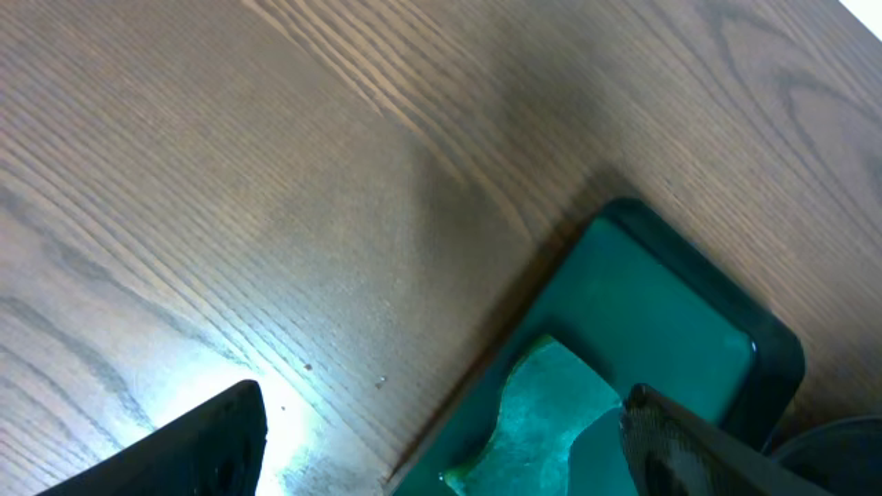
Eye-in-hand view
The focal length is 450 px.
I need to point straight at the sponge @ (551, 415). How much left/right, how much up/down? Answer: right 69 mm and down 146 mm
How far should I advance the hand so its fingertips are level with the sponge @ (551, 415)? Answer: approximately 136 mm
